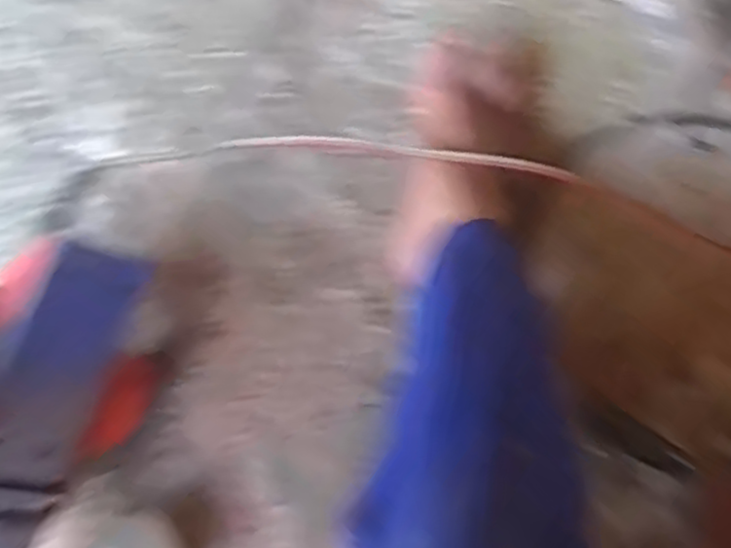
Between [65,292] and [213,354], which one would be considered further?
[213,354]

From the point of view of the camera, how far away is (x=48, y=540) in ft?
1.971

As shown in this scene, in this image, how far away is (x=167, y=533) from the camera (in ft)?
2.055

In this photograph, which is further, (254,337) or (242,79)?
(242,79)

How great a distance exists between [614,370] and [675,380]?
4.8cm

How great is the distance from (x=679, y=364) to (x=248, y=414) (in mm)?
345

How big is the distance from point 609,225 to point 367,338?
8.76 inches

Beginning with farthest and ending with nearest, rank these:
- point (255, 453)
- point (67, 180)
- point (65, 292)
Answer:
point (67, 180)
point (255, 453)
point (65, 292)

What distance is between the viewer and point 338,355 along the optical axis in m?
0.647

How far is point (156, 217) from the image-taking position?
73.8cm

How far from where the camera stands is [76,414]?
1.957ft

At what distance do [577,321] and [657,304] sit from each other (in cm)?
6.7

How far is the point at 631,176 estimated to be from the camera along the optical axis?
0.640 m

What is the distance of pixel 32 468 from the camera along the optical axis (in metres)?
0.580

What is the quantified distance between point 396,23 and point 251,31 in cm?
14.8

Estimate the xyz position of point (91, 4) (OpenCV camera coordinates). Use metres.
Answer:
(-0.280, -0.285, 0.820)

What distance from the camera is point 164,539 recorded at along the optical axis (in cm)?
62.5

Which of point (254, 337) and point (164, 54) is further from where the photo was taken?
point (164, 54)

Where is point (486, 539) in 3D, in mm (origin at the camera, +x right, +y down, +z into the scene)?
(42, 86, 260)

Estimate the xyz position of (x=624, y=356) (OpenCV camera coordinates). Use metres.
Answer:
(0.211, 0.067, 0.596)

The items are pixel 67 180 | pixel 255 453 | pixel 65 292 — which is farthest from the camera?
pixel 67 180

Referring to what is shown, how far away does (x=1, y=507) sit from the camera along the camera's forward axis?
569 mm

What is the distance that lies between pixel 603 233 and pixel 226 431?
1.117 ft
